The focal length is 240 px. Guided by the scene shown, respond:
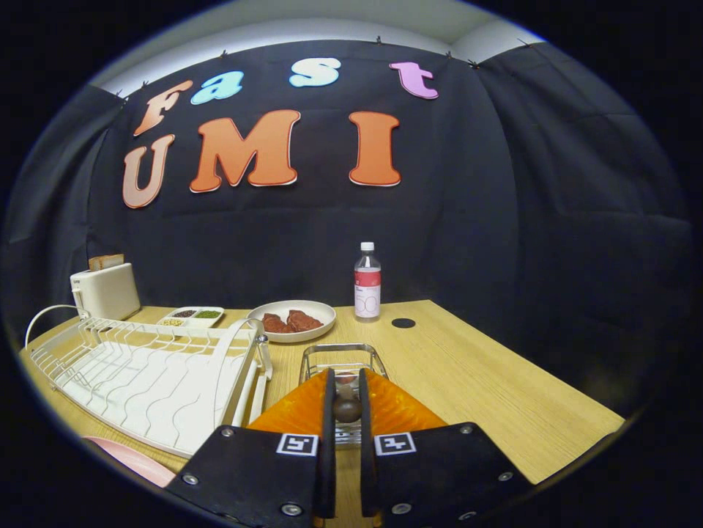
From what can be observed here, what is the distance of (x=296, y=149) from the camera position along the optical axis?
0.591 metres

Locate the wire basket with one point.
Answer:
(341,355)

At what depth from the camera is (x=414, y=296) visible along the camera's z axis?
683mm

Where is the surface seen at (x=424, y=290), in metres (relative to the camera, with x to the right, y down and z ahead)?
(0.216, 0.089, 0.684)

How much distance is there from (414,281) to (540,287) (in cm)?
41.6

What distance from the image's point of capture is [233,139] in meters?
0.566

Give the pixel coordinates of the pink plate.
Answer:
(132,460)

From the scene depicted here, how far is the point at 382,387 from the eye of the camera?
0.114 m

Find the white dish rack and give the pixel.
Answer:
[151,378]

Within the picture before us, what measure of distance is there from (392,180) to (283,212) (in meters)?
0.317

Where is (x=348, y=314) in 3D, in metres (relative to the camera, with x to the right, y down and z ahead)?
(-0.006, 0.134, 0.547)

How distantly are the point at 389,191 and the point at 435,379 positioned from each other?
54.7 centimetres

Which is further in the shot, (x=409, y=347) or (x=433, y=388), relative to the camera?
(x=409, y=347)

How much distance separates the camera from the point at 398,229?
65.2 centimetres

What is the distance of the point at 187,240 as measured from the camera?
59.2 centimetres

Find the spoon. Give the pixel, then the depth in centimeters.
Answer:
(346, 410), 9.3 centimeters

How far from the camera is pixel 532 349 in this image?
54.6cm

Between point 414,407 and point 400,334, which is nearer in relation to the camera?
point 414,407

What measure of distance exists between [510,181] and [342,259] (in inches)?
26.10

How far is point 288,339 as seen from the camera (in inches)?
15.05

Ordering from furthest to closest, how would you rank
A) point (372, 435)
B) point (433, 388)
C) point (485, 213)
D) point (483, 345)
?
1. point (485, 213)
2. point (483, 345)
3. point (433, 388)
4. point (372, 435)
